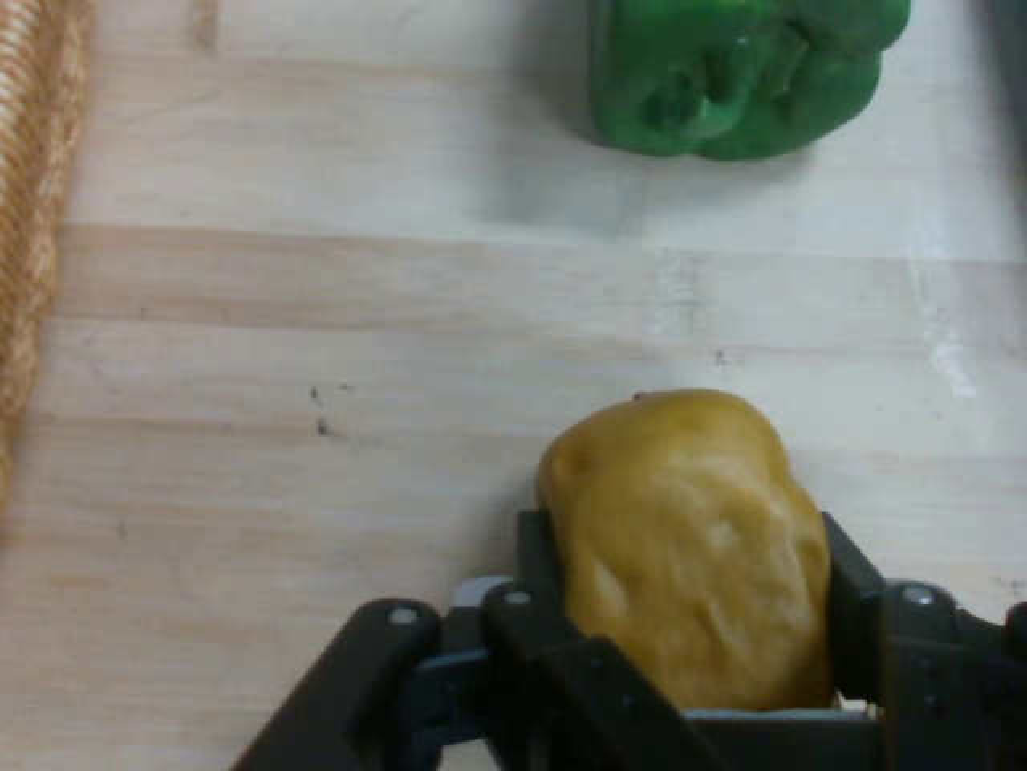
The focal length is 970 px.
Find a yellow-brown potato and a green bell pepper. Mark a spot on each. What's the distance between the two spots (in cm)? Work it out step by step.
Yellow-brown potato: at (689, 546), depth ≈ 15.5 cm
Green bell pepper: at (737, 73), depth ≈ 21.0 cm
Gap across the image ≈ 9.5 cm
Depth gap = 21.0 - 15.5 = 5.5 cm
Total distance = sqrt(gap across the image^2 + depth gap^2) = sqrt(9.5^2 + 5.5^2) = 11.0 cm
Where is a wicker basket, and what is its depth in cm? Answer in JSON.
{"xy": [29, 224], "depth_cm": 17.7}
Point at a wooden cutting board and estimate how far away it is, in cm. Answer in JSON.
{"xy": [289, 420], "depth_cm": 22.7}
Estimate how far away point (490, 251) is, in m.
0.24
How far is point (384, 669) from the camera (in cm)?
11.7
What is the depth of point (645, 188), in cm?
24.3
